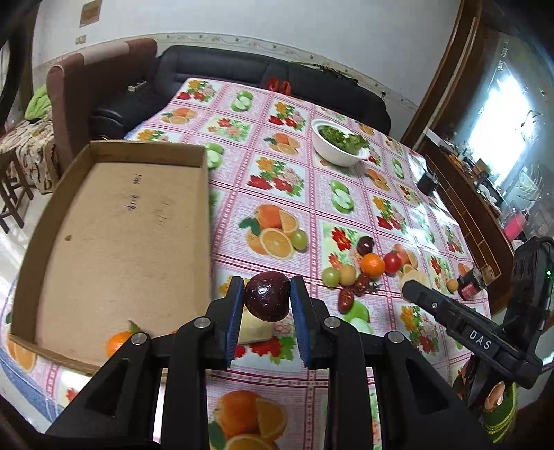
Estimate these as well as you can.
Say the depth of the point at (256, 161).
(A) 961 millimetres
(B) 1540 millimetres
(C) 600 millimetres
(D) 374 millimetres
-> D
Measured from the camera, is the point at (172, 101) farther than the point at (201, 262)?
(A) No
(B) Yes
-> B
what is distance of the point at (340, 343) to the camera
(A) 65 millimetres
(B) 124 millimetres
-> A
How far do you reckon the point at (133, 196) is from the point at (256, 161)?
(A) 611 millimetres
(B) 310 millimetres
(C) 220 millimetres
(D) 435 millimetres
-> C
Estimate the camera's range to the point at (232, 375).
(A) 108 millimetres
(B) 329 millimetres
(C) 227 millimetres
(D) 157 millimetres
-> D
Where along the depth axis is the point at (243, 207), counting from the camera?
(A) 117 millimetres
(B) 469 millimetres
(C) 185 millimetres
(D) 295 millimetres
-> D
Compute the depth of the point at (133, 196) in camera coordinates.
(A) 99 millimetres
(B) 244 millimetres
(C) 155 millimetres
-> B
